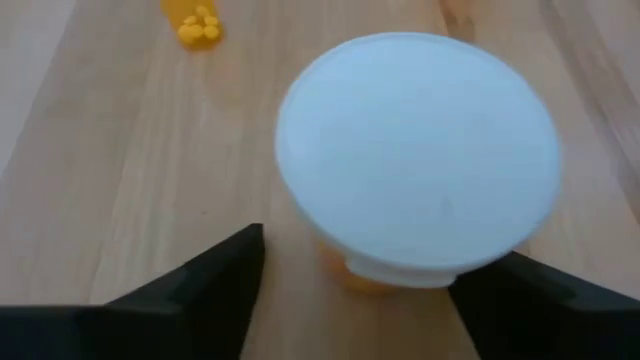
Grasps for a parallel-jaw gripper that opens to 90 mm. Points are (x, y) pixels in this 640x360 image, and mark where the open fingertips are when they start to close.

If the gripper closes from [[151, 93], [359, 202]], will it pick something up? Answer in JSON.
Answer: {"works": false, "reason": "finger_hits_object"}

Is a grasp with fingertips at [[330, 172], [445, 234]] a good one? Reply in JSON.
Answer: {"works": false, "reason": "too_narrow"}

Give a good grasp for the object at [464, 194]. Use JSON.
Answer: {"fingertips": [[264, 149], [529, 264]]}

